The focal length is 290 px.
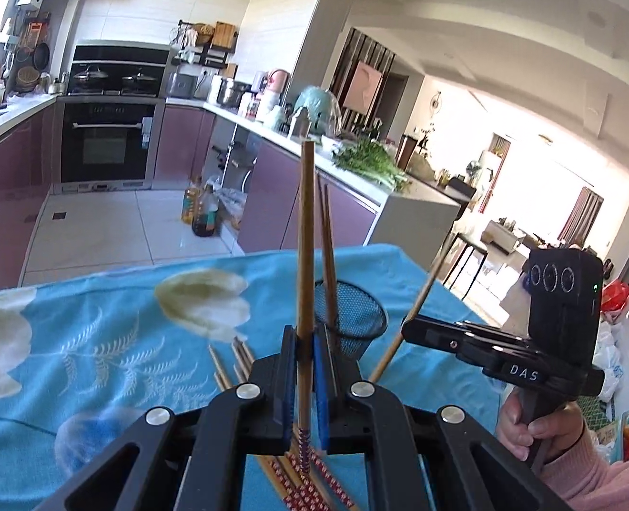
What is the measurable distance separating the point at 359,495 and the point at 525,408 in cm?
16.4

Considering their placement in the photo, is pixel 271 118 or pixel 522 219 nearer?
pixel 271 118

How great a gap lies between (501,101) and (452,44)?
1.47 meters

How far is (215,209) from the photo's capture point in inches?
71.65

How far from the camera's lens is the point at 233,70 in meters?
2.25

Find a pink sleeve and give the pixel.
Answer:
(609, 480)

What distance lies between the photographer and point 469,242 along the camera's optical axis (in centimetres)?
231.4

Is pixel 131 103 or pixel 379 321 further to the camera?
pixel 131 103

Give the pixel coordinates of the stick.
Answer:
(416, 308)

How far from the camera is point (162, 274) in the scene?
347mm

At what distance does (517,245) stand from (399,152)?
14.320 ft

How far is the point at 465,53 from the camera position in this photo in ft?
8.48

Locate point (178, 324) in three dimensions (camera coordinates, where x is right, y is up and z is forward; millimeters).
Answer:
(-158, -80, 311)

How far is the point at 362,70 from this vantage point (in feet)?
10.45

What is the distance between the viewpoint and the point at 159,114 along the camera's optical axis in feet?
6.03

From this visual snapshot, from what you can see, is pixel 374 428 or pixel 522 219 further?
pixel 522 219

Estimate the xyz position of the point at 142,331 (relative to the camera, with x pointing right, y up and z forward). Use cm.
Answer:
(-18.9, -8.3, 27.6)

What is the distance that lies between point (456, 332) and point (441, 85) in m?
5.29

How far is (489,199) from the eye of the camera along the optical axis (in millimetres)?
5663
